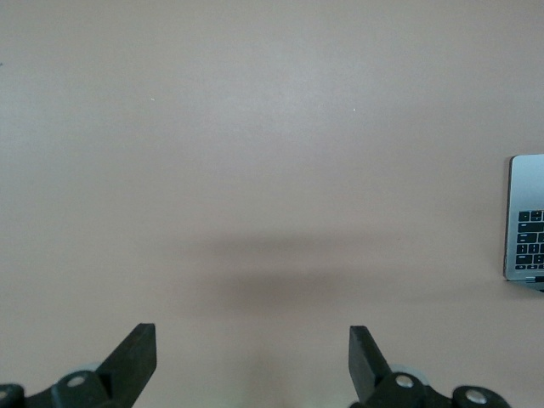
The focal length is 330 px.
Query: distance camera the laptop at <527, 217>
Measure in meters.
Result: Looks like 0.536 m.
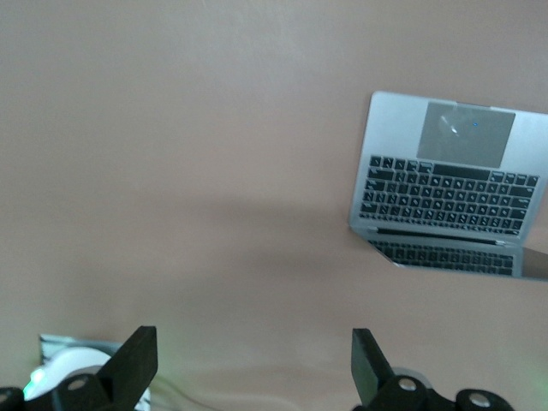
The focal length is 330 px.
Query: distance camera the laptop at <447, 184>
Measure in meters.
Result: Looks like 0.519 m.
